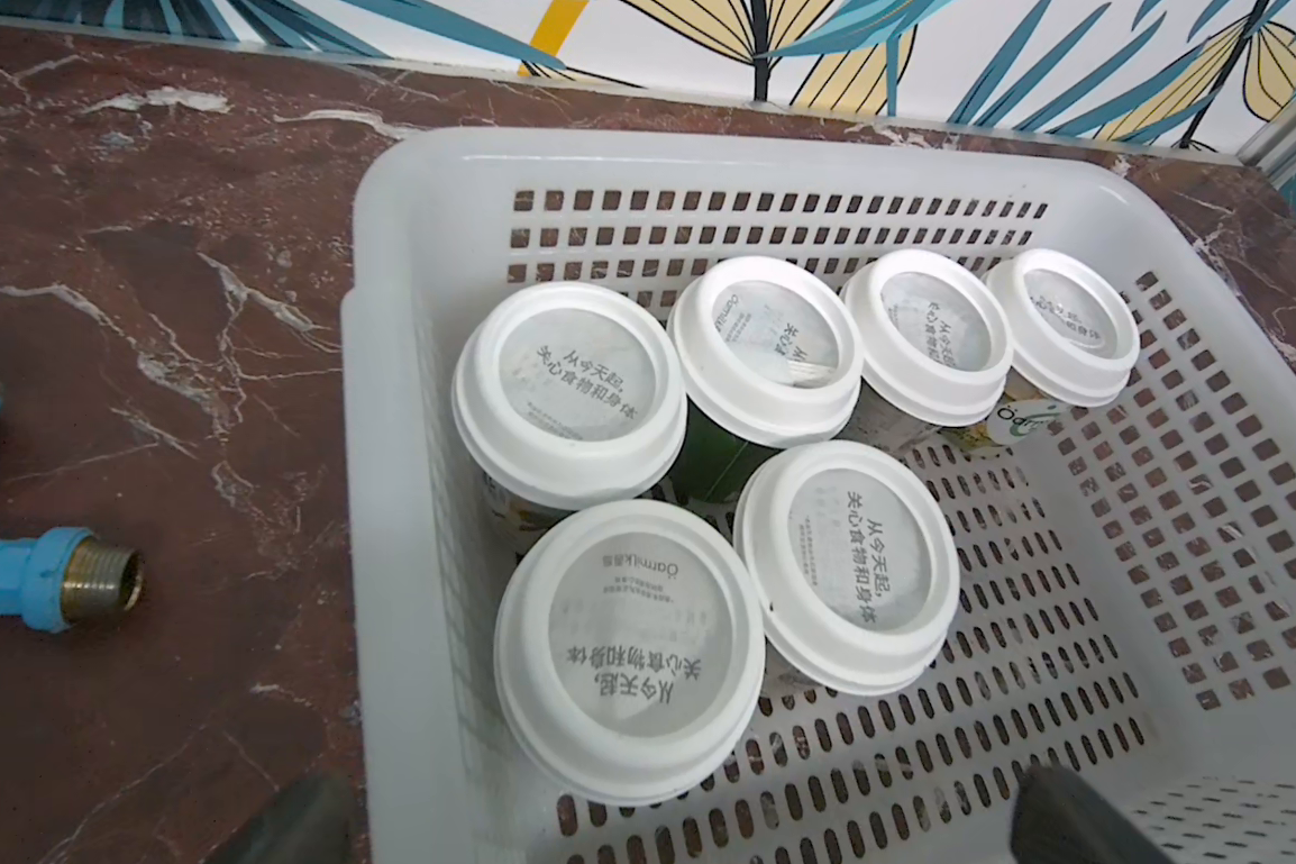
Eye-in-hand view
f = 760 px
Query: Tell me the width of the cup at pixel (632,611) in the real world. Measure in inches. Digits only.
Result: 2.7
